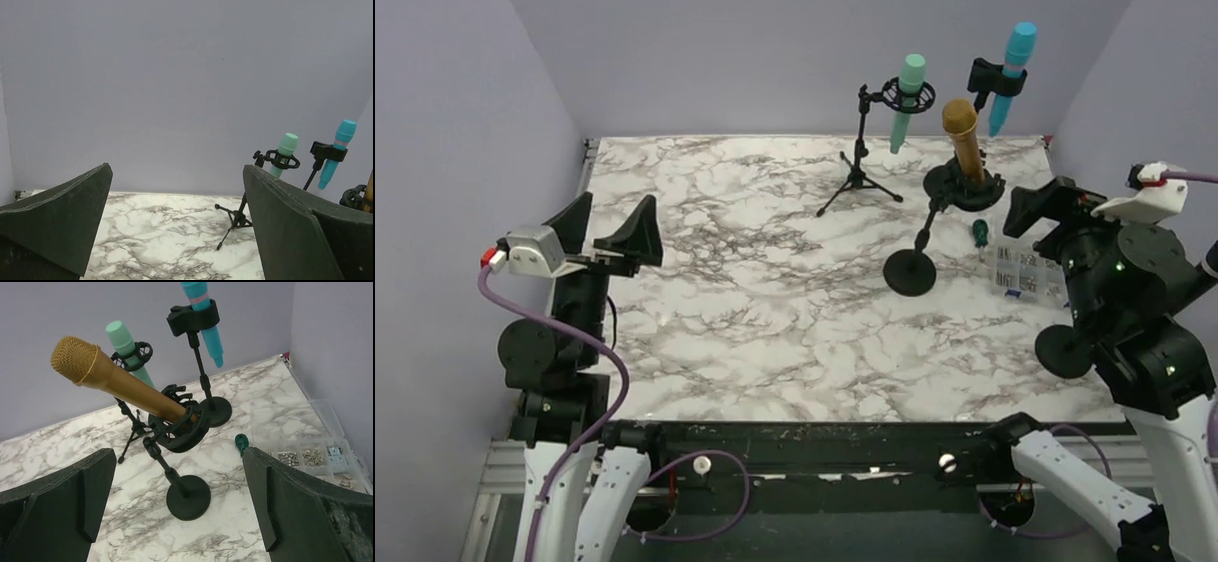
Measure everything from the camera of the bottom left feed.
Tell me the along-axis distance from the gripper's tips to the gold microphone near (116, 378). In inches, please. 4.9 inches
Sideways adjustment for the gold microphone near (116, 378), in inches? left by 2.9 inches
